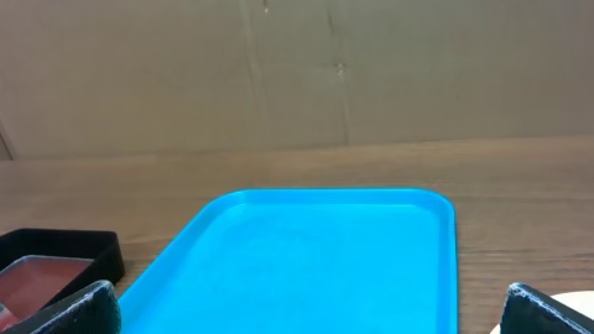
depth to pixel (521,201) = 41.8 cm
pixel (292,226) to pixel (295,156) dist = 20.5 cm
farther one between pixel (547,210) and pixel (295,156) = Pixel (295,156)
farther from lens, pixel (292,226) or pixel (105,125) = Pixel (105,125)
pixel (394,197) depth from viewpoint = 45.4 cm
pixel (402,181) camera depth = 50.7 cm
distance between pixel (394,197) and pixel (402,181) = 6.0 cm
